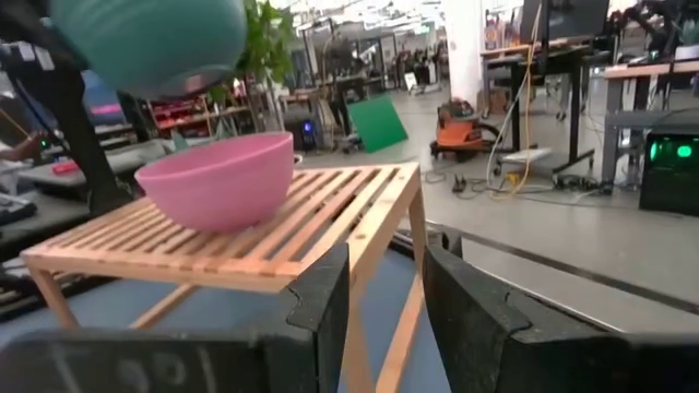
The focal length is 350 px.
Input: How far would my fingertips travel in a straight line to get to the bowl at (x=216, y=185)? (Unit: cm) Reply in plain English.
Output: Distance from the claw tips to the bowl at (x=216, y=185) is estimated at 23.6 cm.
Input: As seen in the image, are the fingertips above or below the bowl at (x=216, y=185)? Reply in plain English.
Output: The fingertips appear below the bowl at (x=216, y=185) in the image.
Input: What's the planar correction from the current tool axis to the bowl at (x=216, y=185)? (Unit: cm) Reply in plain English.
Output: The alignment correction needed for the bowl at (x=216, y=185) in the gripper's own frame is 13.0 cm left and 4.2 cm down.
